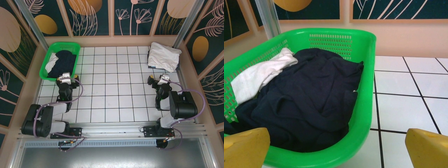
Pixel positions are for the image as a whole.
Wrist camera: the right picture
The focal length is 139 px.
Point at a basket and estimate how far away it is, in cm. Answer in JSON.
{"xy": [367, 70], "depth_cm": 21.9}
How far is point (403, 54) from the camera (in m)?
0.465
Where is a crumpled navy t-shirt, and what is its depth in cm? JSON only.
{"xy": [311, 101], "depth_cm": 21.6}
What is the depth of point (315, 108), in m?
0.211
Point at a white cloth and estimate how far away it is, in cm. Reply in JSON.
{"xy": [262, 75], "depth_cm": 25.9}
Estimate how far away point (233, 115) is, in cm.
24.4
